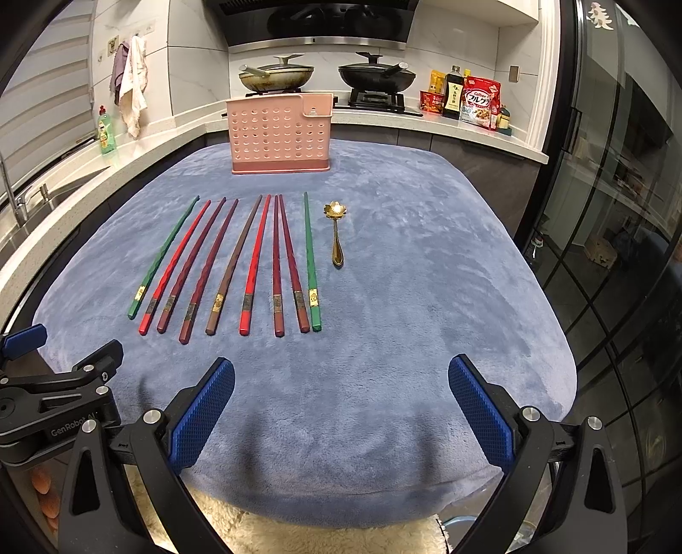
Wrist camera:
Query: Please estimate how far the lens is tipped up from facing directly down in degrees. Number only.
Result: 47
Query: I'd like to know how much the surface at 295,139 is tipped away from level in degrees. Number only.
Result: 89
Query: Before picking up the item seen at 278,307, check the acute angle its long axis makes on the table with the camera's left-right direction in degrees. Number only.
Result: 79
